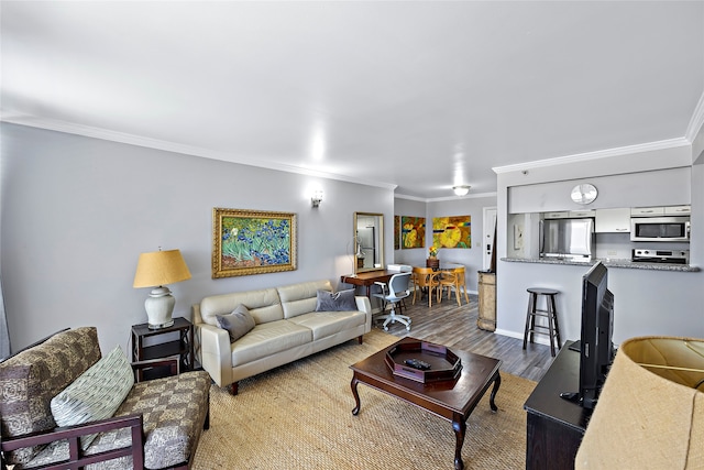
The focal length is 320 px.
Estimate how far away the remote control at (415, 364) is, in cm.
234.8
